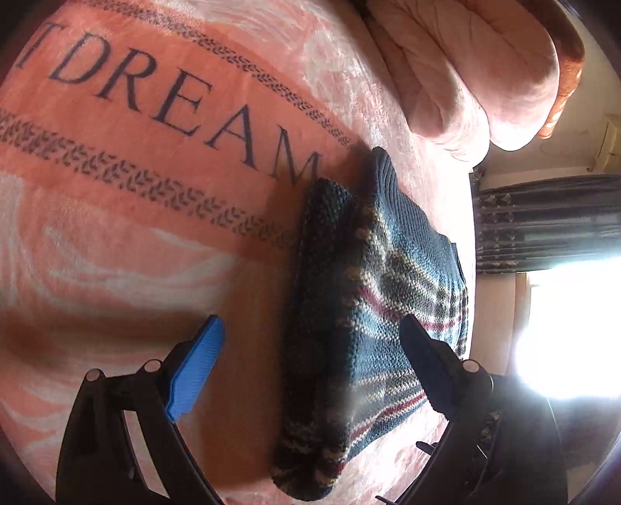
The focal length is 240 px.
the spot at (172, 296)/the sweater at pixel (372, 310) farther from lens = the sweater at pixel (372, 310)
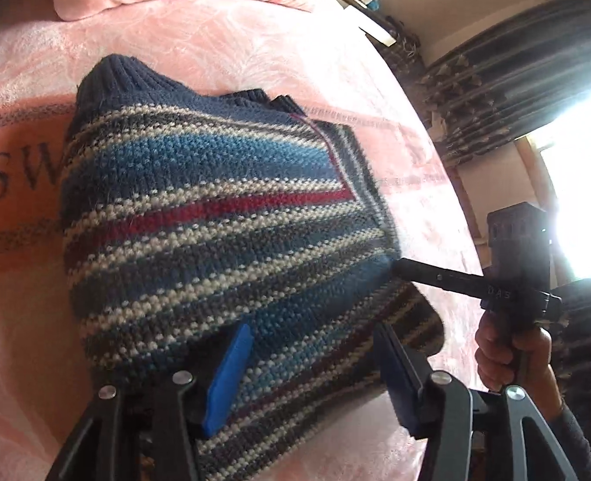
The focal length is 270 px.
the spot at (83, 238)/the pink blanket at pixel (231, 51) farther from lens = the pink blanket at pixel (231, 51)
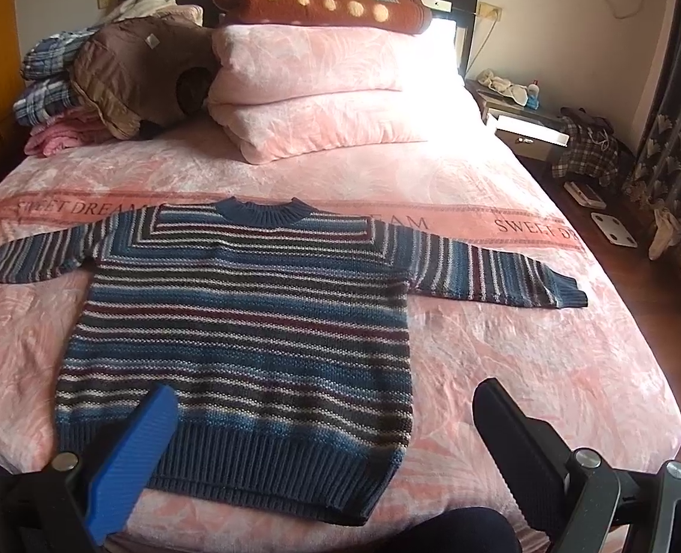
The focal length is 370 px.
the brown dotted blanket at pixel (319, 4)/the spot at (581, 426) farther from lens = the brown dotted blanket at pixel (319, 4)
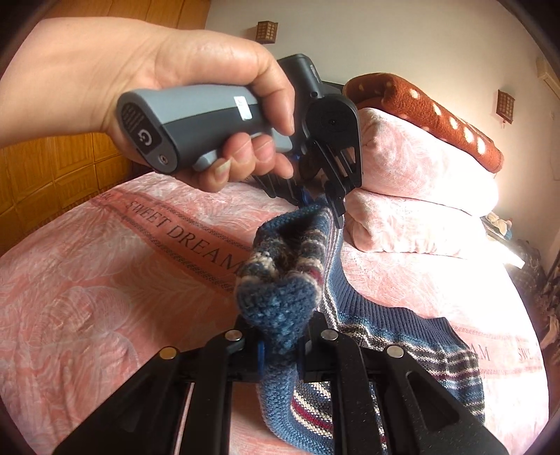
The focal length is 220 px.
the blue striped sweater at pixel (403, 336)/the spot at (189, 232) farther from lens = the spot at (189, 232)
